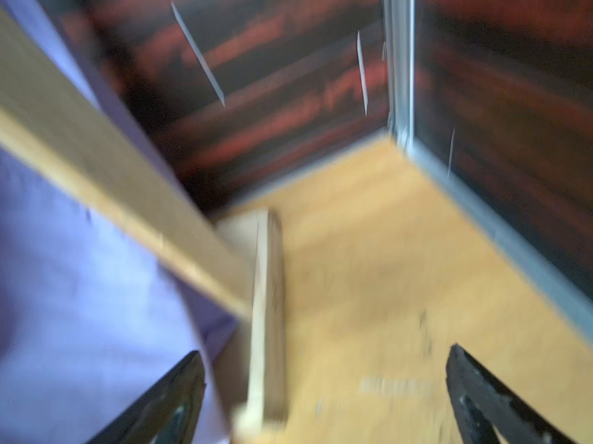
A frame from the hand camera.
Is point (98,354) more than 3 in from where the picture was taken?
Yes.

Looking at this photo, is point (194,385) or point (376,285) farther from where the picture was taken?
Point (376,285).

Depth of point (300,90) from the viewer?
16 in.

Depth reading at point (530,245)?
11 in.

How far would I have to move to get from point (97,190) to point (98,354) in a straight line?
4 in.

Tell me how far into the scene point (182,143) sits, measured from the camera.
17 in.

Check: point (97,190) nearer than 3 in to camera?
No.

